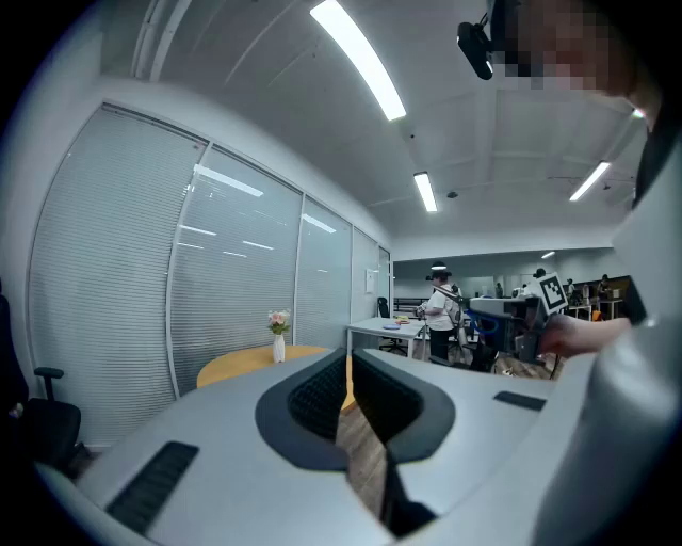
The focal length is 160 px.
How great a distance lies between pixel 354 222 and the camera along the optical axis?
8.791 ft

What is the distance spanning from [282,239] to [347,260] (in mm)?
1162

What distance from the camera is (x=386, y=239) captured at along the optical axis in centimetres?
400.4

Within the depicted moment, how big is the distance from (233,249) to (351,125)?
7.704 ft

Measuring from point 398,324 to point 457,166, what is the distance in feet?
10.384

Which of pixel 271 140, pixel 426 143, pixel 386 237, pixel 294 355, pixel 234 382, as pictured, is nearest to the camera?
pixel 234 382

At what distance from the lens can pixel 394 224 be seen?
14.646 feet

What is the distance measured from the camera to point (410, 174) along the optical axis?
279.4cm

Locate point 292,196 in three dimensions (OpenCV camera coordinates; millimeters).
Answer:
(-553, -835, 1645)

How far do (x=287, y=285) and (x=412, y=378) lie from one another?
1602mm

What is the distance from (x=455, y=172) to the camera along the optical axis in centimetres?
253.5

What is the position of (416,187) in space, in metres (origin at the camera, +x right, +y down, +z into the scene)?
(1.637, -1.888, 3.151)

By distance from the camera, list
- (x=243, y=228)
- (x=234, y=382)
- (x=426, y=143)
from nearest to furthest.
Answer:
(x=234, y=382), (x=243, y=228), (x=426, y=143)

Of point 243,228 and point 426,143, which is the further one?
point 426,143

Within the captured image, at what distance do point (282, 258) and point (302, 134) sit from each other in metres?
1.689

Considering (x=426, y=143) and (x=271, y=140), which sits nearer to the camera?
(x=271, y=140)

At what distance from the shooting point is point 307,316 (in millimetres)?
1732

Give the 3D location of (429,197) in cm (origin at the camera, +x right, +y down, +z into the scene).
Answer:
(148.8, -126.4, 239.8)

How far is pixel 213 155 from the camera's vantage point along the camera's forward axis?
0.933 meters

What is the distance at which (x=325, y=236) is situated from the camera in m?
2.060

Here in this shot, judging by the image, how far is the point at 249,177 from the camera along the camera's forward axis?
4.046 ft

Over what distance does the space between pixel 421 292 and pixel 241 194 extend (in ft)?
17.265

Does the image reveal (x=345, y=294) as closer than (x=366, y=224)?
Yes
